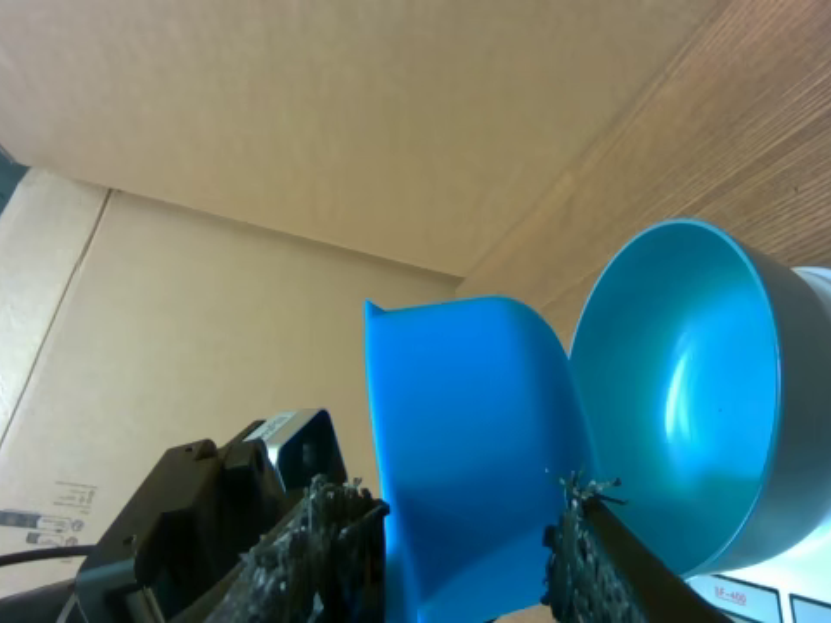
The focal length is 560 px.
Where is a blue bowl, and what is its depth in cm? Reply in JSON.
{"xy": [714, 372], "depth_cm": 31.1}
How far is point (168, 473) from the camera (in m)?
0.154
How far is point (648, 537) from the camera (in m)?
0.286
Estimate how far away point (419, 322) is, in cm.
12.7
